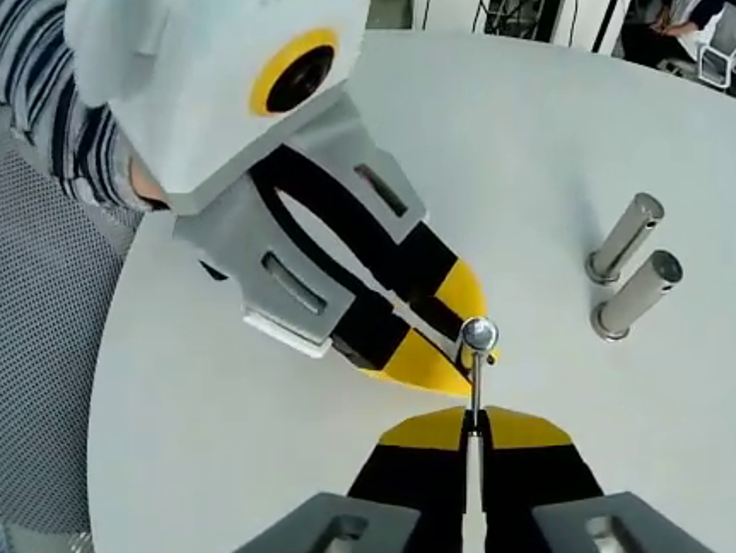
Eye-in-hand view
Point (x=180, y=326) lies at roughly 19.8 centimetres from the camera.
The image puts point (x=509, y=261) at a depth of 20.4 centimetres.
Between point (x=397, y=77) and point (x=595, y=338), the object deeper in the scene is point (x=397, y=77).
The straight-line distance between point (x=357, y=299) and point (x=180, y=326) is 13.7 centimetres.
